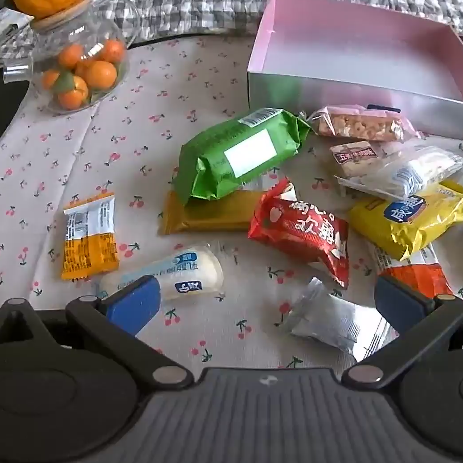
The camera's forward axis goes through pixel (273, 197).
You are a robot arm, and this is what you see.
<question>Taking the camera as the origin, where is the silver snack packet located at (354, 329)? Express it as x, y, z in inches along x right, y down, z forward.</question>
<answer>(1.9, 2.8, 6.7)</answer>
<question>Tell me the x, y and z of the green pack as seen from the camera, in inches, with x right, y down, z forward.</question>
<answer>(-1.0, -1.3, 8.9)</answer>
<question>In the camera's frame, with x right, y down, z forward, what is the (x, y, z) position of the jar in inches?</question>
<answer>(-8.9, -6.6, 12.9)</answer>
